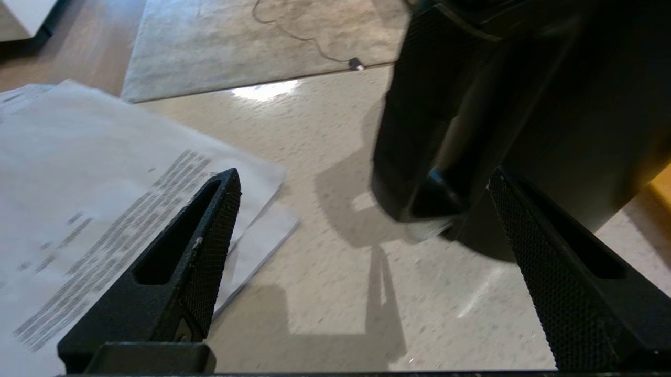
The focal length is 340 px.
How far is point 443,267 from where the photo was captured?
24.6cm

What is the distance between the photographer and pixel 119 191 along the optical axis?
0.946ft

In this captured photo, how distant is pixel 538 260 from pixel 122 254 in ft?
0.900

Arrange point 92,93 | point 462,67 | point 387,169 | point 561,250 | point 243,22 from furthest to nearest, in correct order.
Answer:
point 243,22 > point 92,93 > point 387,169 > point 462,67 > point 561,250

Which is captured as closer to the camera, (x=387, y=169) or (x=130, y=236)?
(x=387, y=169)

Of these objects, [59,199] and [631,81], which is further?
[59,199]

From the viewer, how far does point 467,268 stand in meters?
0.245

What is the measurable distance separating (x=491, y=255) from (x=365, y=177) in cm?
11.6

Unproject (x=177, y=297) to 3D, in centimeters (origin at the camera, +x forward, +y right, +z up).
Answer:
(7.5, -3.5, -2.3)

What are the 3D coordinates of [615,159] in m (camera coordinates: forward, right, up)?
(0.157, 0.131, 0.016)

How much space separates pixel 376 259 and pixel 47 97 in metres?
0.389

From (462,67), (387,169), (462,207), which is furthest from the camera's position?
(462,207)

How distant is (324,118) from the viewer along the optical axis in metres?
0.334

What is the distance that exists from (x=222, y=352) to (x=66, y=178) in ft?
0.707

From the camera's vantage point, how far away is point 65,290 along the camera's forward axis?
243 millimetres

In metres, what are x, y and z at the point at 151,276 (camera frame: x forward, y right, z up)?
(0.083, -0.045, -0.020)

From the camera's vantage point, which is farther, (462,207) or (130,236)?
(130,236)

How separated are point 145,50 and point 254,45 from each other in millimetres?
640

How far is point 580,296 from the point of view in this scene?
7.7 cm

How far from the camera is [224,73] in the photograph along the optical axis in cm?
174.1

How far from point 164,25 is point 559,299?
97.67 inches

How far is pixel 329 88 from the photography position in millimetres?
358

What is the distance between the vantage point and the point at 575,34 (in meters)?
0.121
